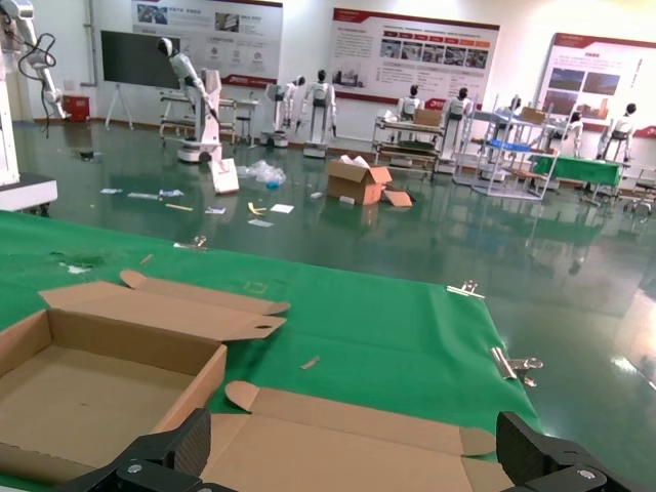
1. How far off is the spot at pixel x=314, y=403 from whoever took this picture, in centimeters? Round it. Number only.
48
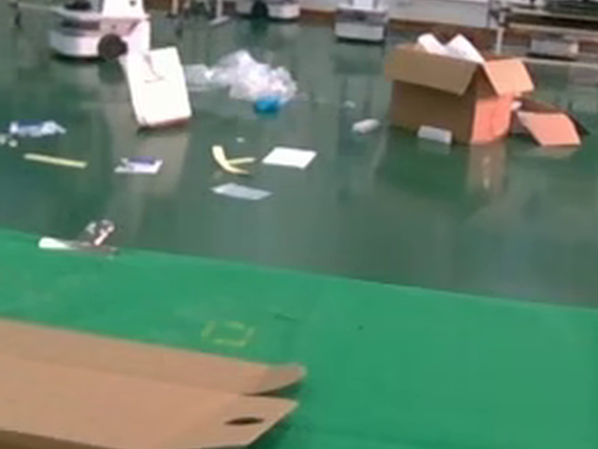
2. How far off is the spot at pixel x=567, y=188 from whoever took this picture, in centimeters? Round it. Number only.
397
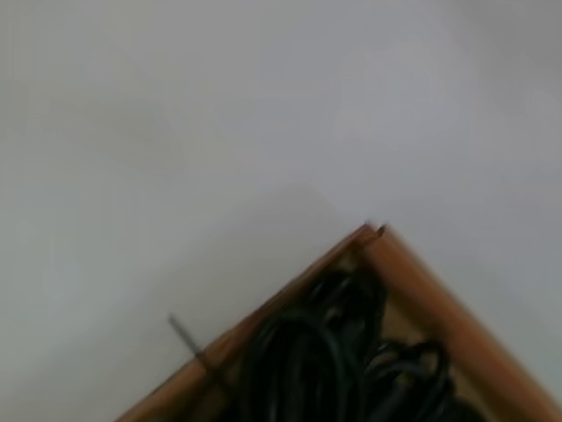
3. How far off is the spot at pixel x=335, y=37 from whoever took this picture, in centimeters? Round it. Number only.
42
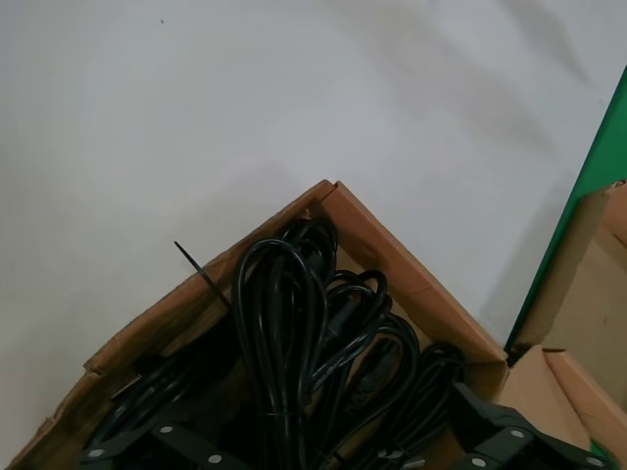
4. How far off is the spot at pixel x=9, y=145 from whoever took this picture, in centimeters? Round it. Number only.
24
